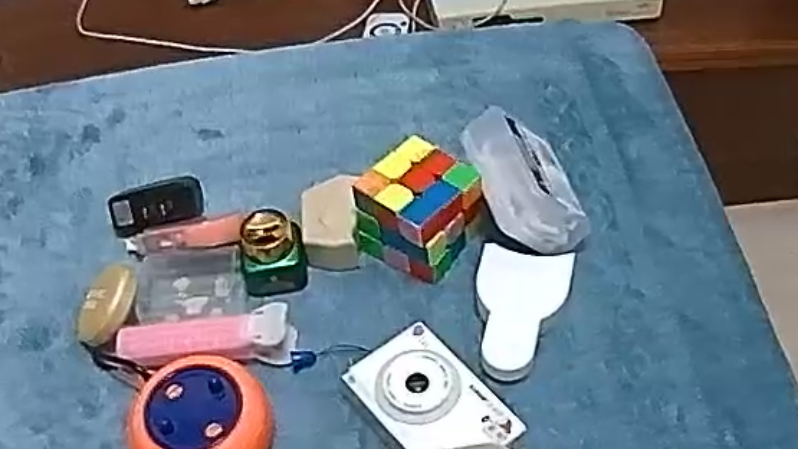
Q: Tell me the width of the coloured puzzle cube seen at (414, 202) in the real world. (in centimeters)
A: 7.1
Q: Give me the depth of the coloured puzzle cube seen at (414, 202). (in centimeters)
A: 49.5
